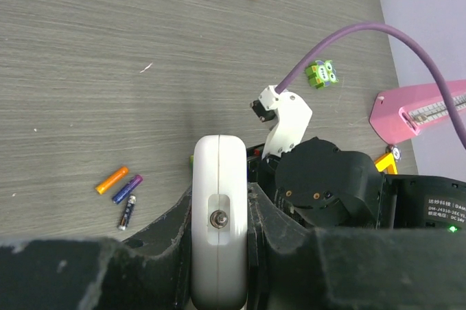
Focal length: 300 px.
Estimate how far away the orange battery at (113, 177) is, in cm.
34.9
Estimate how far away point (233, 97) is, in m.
0.481
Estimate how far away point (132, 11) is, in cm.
41.6
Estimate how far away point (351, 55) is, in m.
0.687
